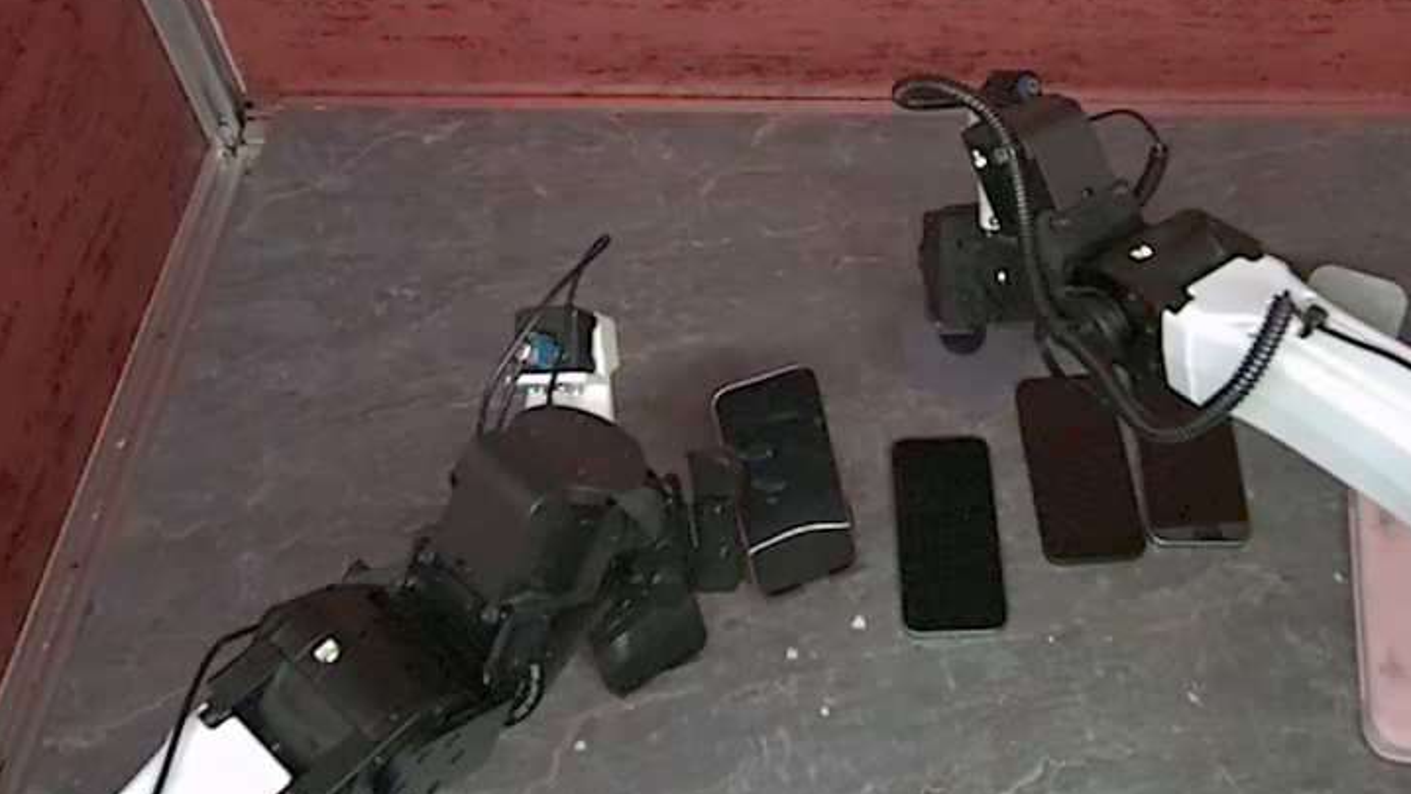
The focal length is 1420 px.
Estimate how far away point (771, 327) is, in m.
1.10
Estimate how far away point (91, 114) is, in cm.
106.4
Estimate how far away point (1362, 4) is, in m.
1.18
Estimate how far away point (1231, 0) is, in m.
1.18
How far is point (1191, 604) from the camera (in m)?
0.95
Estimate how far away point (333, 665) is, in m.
0.51
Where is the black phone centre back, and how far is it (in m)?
(773, 441), 0.905 m
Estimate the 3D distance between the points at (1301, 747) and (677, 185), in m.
0.63
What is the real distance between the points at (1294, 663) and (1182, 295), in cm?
40.3
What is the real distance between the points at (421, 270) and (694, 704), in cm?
42.3
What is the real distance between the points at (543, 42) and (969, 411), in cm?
48.7
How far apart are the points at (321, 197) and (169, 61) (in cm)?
17.7
